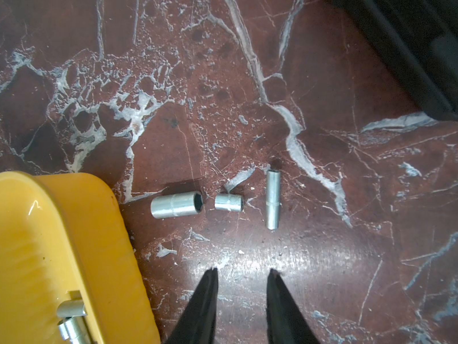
Question: Picture the gripper moving 19 cm forward the way it points: would its fingertips end up past the long socket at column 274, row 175? Return JSON.
Answer: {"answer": true}

Question: Which way should the gripper move sideways to line up with the black case at column 447, row 44, left or right? Return JSON.
Answer: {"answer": "right"}

Question: Compared with the black case at column 447, row 44, which side is the long socket on in the image, left or right? Return JSON.
Answer: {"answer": "left"}

Question: To get the long socket over to the black case at column 447, row 44, would it have to move closer to the camera or farther from the camera? Return JSON.
Answer: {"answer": "closer"}

Question: To head to the long socket, should the black case at column 447, row 44 move down or up in the image? Return JSON.
Answer: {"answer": "down"}

